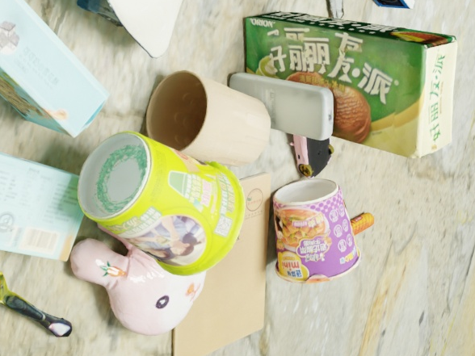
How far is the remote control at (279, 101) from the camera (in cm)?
79.4
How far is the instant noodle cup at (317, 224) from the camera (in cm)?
91.2
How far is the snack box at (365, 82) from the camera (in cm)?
78.3
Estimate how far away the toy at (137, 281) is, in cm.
75.1
